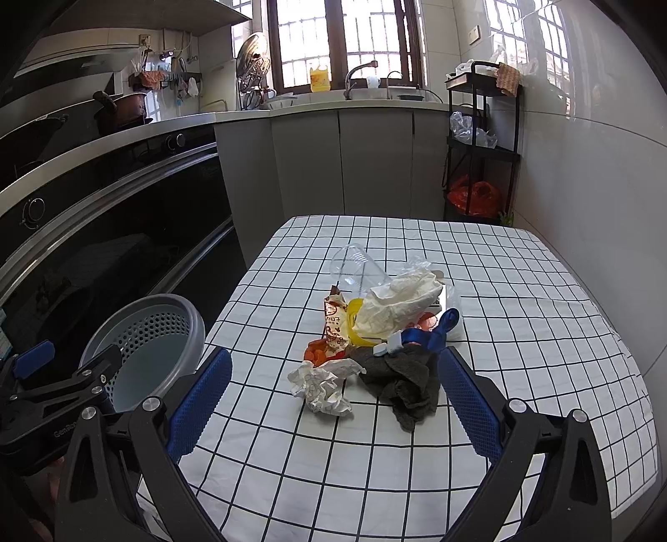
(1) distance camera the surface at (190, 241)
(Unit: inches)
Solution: 27.4 in or so.
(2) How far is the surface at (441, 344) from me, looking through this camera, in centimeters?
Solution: Maybe 23.4 cm.
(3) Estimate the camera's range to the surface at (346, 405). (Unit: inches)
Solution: Estimated at 9.2 in.
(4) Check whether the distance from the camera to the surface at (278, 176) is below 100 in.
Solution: Yes
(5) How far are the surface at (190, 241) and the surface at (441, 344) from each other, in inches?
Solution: approx 29.3 in
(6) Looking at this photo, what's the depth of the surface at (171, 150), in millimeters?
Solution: Its depth is about 536 mm.
